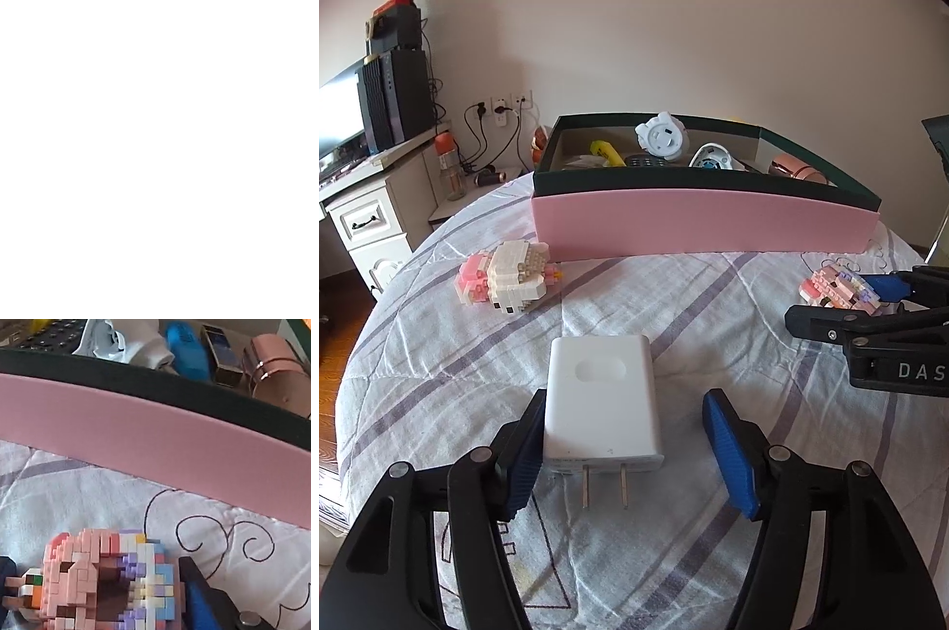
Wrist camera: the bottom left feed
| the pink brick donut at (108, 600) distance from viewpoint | 10.3 cm. |
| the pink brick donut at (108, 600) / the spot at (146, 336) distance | 14.2 cm. |
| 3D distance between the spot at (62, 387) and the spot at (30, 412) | 2.6 cm. |
